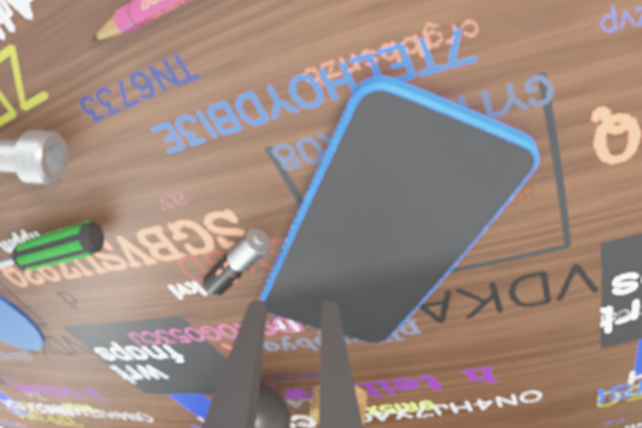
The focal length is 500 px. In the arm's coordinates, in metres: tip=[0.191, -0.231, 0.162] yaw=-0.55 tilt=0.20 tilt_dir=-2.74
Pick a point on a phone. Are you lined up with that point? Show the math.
Phone: at (393, 207)
Where the gripper would land: (339, 89)
Gap right in the picture ≈ 0.024 m
Gap up in the picture ≈ -0.051 m
Picture right, in the arm's axes = (cos(yaw), sin(yaw)) = (cos(-0.55), sin(-0.55)) = (0.853, -0.523)
Picture up, in the arm's axes = (-sin(yaw), cos(yaw)) = (0.523, 0.853)
Move = gap right × picture right + gap up × picture up = 0.024 × (0.853, -0.523) + (-0.051) × (0.523, 0.853) = (-0.006, -0.056) m
New position = tip + move = (0.191, -0.231) + (-0.006, -0.056) = (0.185, -0.287) m
Distance to move = √((-0.006)² + (-0.056)²) = 0.056 m
Lined up (within 0.02 m)? 0.056 ≥ 0.02, so no
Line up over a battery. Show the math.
Battery: at (237, 261)
Where the gripper would land: (339, 89)
Gap right in the picture ≈ -0.048 m
Gap up in the picture ≈ -0.089 m
Picture right, in the arm's axes = (cos(yaw), sin(yaw)) = (cos(-0.55), sin(-0.55)) = (0.853, -0.523)
Picture up, in the arm's axes = (-sin(yaw), cos(yaw)) = (0.523, 0.853)
Move = gap right × picture right + gap up × picture up = -0.048 × (0.853, -0.523) + (-0.089) × (0.523, 0.853) = (-0.087, -0.051) m
New position = tip + move = (0.191, -0.231) + (-0.087, -0.051) = (0.104, -0.282) m
Distance to move = √((-0.087)² + (-0.051)²) = 0.101 m
Lined up before the move (within 0.02 m)? 0.101 ≥ 0.02, so no
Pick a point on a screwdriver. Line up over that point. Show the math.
Screwdriver: at (51, 249)
Where the gripper would land: (339, 89)
Gap right in the picture ≈ -0.159 m
Gap up in the picture ≈ -0.097 m
Picture right, in the arm's axes = (cos(yaw), sin(yaw)) = (cos(-0.55), sin(-0.55)) = (0.853, -0.523)
Picture up, in the arm's axes = (-sin(yaw), cos(yaw)) = (0.523, 0.853)
Move = gap right × picture right + gap up × picture up = -0.159 × (0.853, -0.523) + (-0.097) × (0.523, 0.853) = (-0.186, 0.000) m
New position = tip + move = (0.191, -0.231) + (-0.186, 0.000) = (0.005, -0.231) m
Distance to move = √((-0.186)² + 0.000²) = 0.186 m
Lined up before the move (within 0.02 m)? 0.186 ≥ 0.02, so no
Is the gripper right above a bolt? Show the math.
Bolt: at (6, 155)
Where the gripper would land: (339, 89)
Gap right in the picture ≈ -0.155 m
Gap up in the picture ≈ -0.029 m
Picture right, in the arm's axes = (cos(yaw), sin(yaw)) = (cos(-0.55), sin(-0.55)) = (0.853, -0.523)
Picture up, in the arm's axes = (-sin(yaw), cos(yaw)) = (0.523, 0.853)
Move = gap right × picture right + gap up × picture up = -0.155 × (0.853, -0.523) + (-0.029) × (0.523, 0.853) = (-0.147, 0.056) m
New position = tip + move = (0.191, -0.231) + (-0.147, 0.056) = (0.044, -0.175) m
Distance to move = √((-0.147)² + 0.056²) = 0.157 m
Lined up (within 0.02 m)? 0.157 ≥ 0.02, so no
